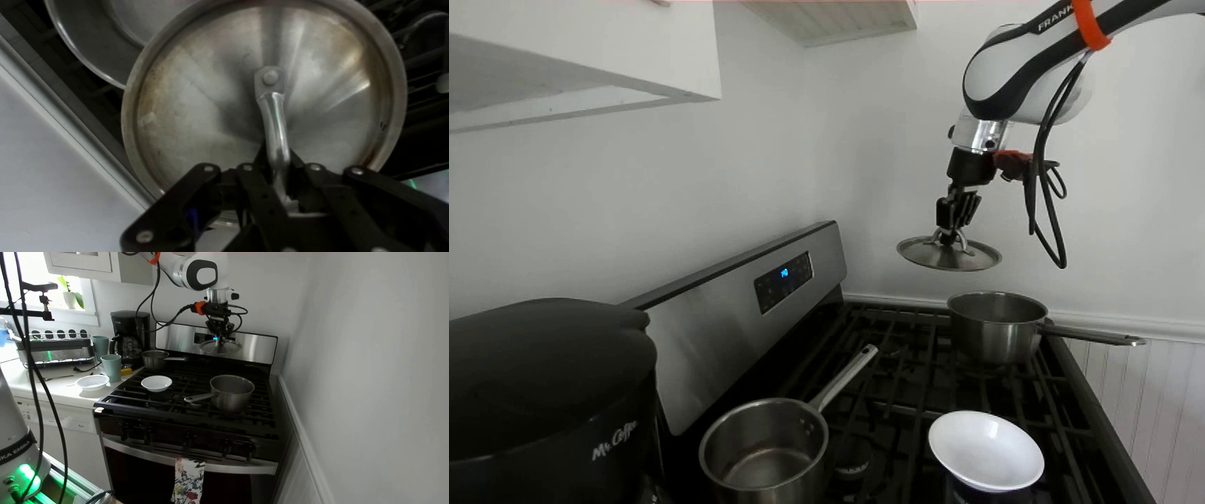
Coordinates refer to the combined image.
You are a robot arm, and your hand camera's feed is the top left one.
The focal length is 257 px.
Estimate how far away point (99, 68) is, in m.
0.280
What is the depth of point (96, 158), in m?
0.519
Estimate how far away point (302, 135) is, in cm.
16.8
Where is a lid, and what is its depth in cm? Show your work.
Location: (207, 105)
Edge pixels: (123, 105), (404, 72)
Apparent span = √((404 - 123)² + (105 - 72)²) = 283 px
Physical span ≈ 17.5 cm
Distance from the camera = focal length · physical span / apparent span = 257 · 17.5 / 283 = 15.9 cm
